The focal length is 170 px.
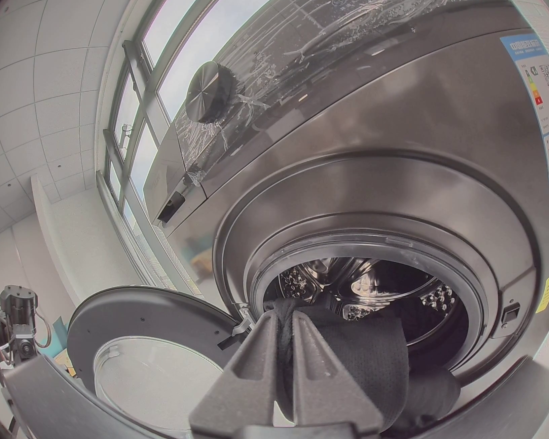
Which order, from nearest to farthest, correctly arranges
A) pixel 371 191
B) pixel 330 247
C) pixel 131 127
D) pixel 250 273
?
pixel 371 191 → pixel 330 247 → pixel 250 273 → pixel 131 127

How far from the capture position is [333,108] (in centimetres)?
10.4

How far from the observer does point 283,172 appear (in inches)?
5.76

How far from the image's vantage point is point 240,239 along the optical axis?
0.22 meters

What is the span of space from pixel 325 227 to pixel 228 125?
127mm

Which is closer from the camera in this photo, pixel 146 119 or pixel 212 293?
pixel 212 293

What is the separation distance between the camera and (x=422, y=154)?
0.292 feet

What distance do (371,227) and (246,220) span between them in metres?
0.13

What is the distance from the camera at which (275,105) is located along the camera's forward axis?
4.67 inches

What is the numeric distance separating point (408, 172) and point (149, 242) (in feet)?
9.09

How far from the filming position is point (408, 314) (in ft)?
0.99

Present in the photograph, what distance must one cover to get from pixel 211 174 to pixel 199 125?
0.05m

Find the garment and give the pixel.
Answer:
(367, 359)

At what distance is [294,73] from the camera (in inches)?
3.95

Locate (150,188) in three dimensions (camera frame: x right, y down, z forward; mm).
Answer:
(-233, -58, 288)

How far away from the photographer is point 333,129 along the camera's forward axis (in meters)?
0.11

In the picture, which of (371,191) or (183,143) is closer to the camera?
(371,191)

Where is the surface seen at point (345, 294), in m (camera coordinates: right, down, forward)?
(0.237, 0.250, 0.530)

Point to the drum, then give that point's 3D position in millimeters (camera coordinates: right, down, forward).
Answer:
(387, 284), at (339, 198, 452)
